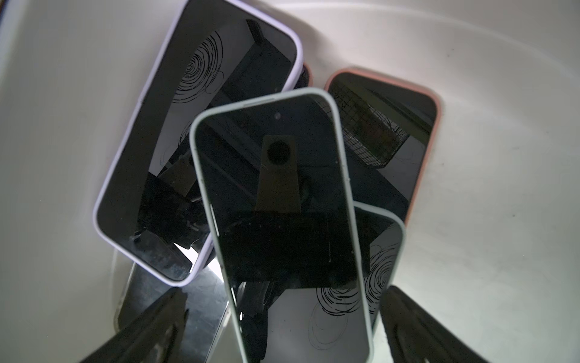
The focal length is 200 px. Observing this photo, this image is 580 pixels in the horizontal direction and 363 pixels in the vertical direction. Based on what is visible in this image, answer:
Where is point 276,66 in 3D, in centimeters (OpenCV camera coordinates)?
(-0.5, -6.0, 11.4)

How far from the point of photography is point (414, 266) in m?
0.139

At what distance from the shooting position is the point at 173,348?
3.32 inches

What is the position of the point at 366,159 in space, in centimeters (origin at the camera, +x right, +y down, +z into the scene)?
(5.3, -1.3, 13.1)

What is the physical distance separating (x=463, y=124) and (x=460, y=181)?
33 mm

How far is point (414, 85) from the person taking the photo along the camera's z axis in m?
0.122

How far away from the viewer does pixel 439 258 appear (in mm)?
137

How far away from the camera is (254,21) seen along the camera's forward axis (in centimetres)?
11.4

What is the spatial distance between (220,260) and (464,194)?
6.18 inches

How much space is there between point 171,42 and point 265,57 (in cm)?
5.7

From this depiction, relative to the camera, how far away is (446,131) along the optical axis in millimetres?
125

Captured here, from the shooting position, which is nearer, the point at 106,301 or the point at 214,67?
the point at 214,67

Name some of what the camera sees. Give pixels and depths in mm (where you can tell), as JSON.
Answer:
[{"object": "lilac-edged phone", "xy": [163, 136], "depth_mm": 122}, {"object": "mint-edged phone", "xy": [282, 220]}, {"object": "pink-edged phone", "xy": [392, 126], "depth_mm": 126}]

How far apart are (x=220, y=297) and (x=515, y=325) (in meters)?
0.193

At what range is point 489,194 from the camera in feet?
0.418

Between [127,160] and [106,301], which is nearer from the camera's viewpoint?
[127,160]

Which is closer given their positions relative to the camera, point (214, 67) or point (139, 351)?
point (139, 351)

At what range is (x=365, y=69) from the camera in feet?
0.410
